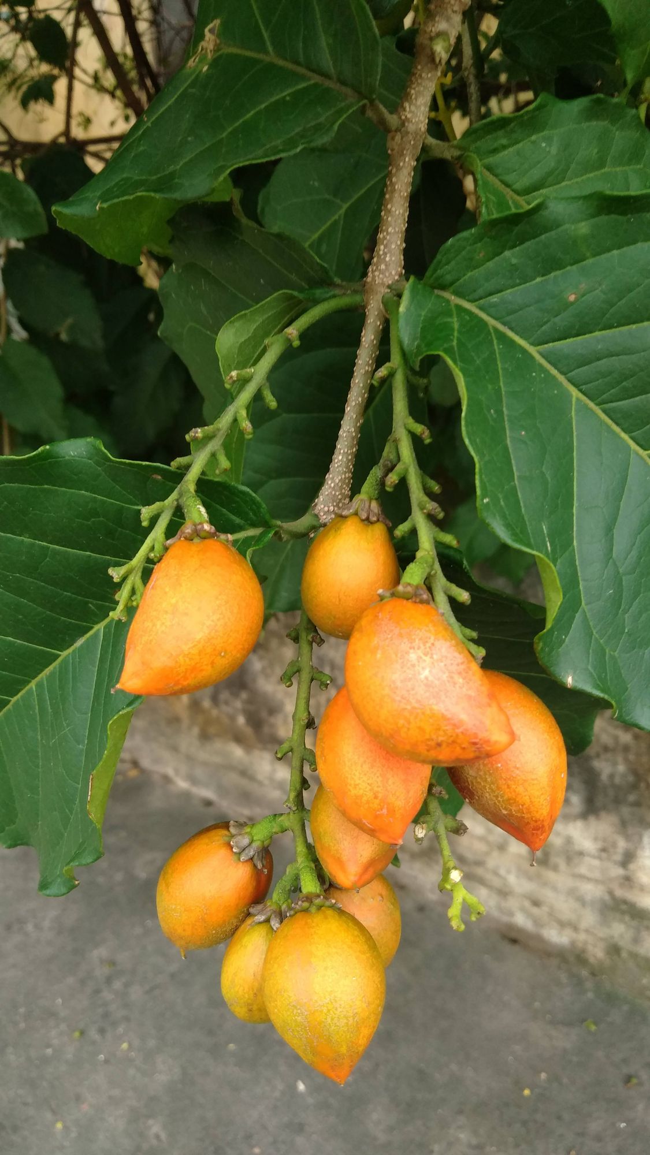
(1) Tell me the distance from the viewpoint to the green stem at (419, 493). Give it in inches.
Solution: 7.4 in
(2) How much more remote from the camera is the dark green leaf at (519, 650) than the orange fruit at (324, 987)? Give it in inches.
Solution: 2.0 in
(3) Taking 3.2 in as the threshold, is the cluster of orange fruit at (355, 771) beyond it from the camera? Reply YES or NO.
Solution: YES
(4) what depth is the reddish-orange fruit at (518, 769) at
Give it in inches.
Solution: 7.1 in
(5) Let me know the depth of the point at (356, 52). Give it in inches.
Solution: 8.8 in
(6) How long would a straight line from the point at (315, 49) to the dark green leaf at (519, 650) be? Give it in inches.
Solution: 5.3 in
